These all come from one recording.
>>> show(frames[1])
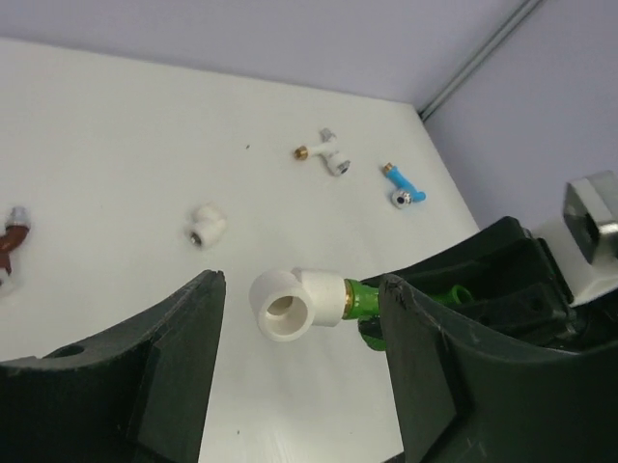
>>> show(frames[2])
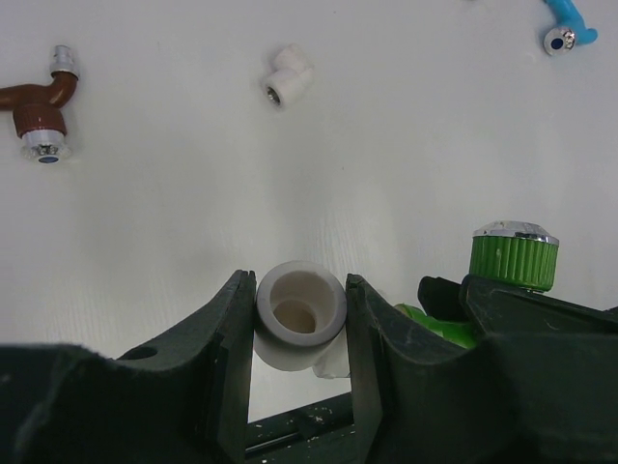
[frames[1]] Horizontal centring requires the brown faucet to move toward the right.
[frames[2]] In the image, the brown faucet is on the left.
